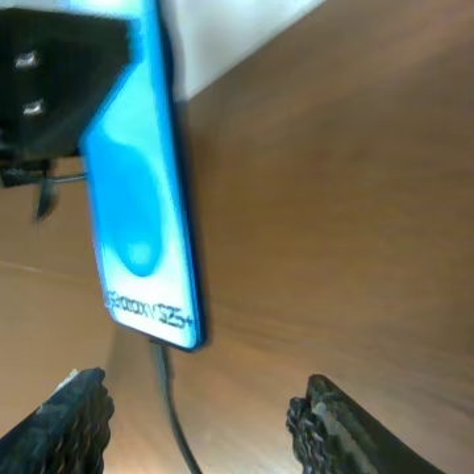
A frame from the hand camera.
gripper to the phone: go left or go right? Return JSON.
Answer:
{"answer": "left"}
how far forward along the approach axis is the phone relative to the finger tips
Answer in centimetres. Return JSON.
Answer:
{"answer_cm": 9.5}
What's the end-effector-frame vertical offset between the gripper's line and the phone? Answer in centimetres. Return JSON. Positive means up.
Answer:
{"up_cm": 3.3}
